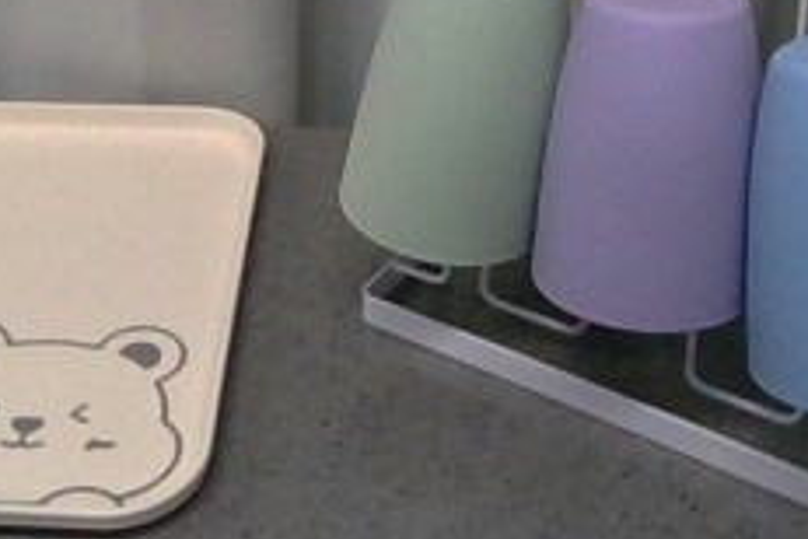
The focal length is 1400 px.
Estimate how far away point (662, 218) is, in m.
0.447
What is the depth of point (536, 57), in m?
0.468
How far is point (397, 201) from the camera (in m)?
0.502
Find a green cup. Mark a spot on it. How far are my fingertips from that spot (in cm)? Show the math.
Where the fingertips would meet: pixel (426, 449), depth ≈ 10.0 cm
Green cup: pixel (449, 120), depth ≈ 48.0 cm
Ahead = object depth - fingertip depth = 48.0 - 10.0 = 38.0 cm
Right of the fingertips ≈ 3.8 cm
Down from the fingertips ≈ -2.8 cm
Straight-line distance = √(ahead² + right² + down²) = √(38.0² + 3.8² + (-2.8)²) = 38.3 cm
